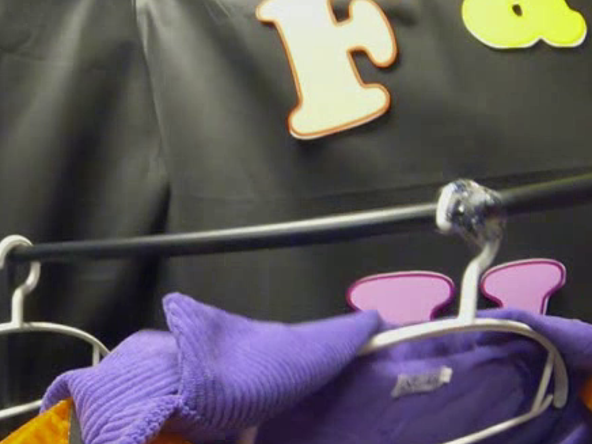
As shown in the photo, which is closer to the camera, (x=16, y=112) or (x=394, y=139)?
(x=16, y=112)

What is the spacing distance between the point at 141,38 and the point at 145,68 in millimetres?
90

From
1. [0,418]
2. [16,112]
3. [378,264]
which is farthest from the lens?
[378,264]

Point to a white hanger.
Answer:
(473, 291)

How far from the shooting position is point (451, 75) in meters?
0.620

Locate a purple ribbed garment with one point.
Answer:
[257,367]

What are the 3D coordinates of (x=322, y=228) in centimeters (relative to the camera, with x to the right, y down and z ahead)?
(1.7, 0.5, 26.9)

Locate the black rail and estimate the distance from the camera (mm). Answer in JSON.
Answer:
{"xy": [312, 230], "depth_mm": 270}

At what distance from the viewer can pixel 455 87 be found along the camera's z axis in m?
0.617

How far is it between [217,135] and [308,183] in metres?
0.191

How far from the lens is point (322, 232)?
26.9 centimetres

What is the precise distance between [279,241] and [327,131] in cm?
42.2

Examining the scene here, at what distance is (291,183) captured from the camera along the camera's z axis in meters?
0.670

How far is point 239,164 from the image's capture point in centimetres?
70.2

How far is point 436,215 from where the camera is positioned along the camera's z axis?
0.256 metres

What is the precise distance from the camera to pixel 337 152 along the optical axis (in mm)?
651

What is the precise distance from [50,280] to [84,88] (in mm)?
354

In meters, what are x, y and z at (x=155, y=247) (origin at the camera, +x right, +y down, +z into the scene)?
(-0.096, 0.020, 0.286)

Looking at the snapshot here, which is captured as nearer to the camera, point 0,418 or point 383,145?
point 0,418

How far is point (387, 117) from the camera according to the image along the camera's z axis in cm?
63.1
